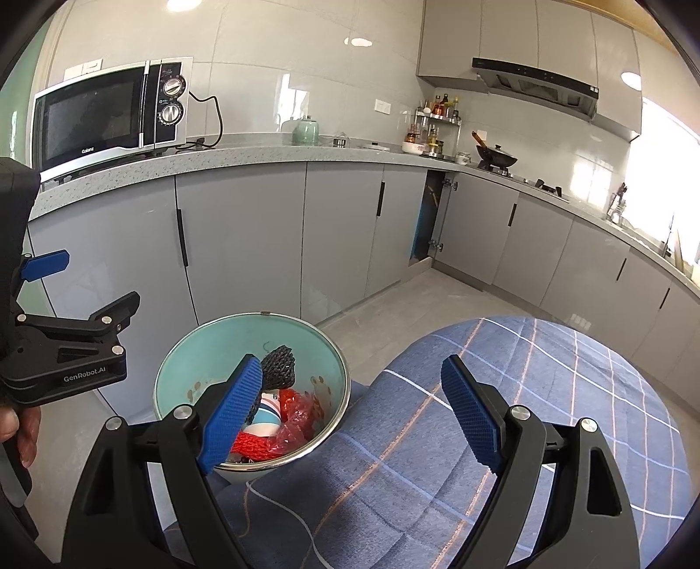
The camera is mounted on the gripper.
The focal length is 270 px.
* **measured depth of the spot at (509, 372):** 11.0 inches
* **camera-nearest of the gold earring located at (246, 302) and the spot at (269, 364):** Not found
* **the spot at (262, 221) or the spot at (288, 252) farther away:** The spot at (288, 252)
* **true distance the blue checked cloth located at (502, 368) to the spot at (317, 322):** 36.3 inches
